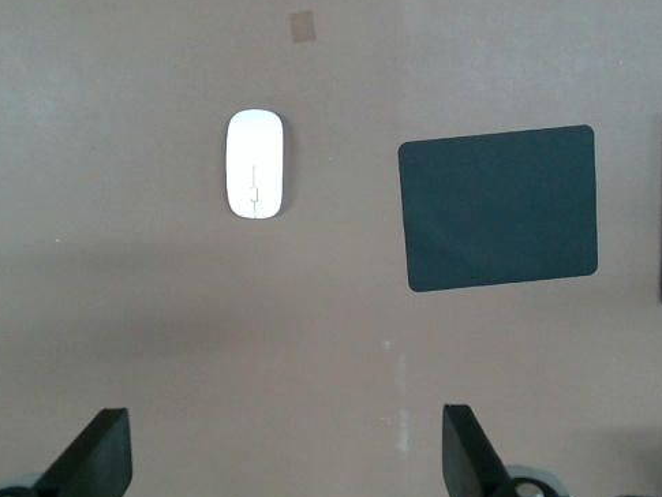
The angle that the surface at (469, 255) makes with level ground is 0 degrees.
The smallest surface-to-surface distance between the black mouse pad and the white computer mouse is 12.0 cm.
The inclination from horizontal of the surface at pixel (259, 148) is 1 degree.
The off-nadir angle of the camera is 13 degrees.
